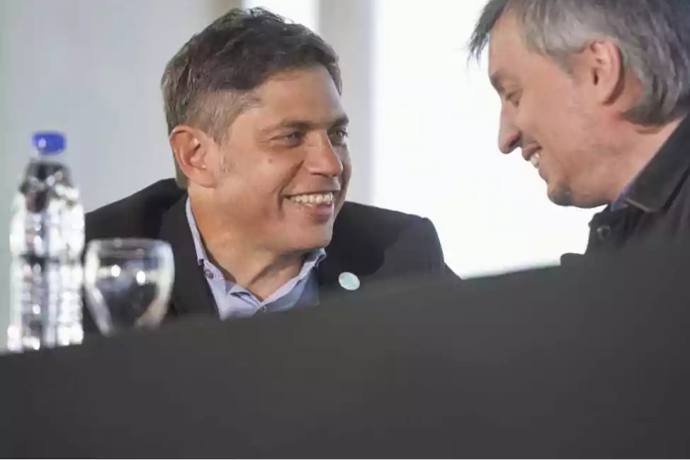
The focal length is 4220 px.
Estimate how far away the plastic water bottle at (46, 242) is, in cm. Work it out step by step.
Edges: (48, 131), (44, 347)
Actual span: about 19.5 cm
Span in the image = sqrt((48 - 44)^2 + (347 - 131)^2) = 216 px
Depth = focal length * actual span / span in the image = 4220 * 19.5 / 216 = 381.0 cm
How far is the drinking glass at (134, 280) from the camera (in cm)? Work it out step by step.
Edges: (129, 238), (129, 330)
Actual span: about 7.8 cm
Span in the image = 330 - 238 = 92 px
Depth = focal length * actual span / span in the image = 4220 * 7.8 / 92 = 357.8 cm
